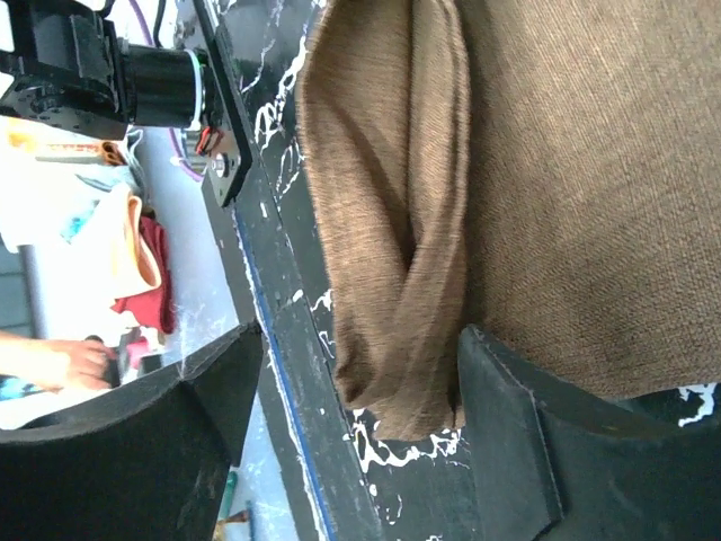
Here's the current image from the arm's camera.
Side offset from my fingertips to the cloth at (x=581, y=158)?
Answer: 0.065 m to the right or so.
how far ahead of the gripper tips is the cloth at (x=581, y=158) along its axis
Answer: 0.031 m from the fingertips.
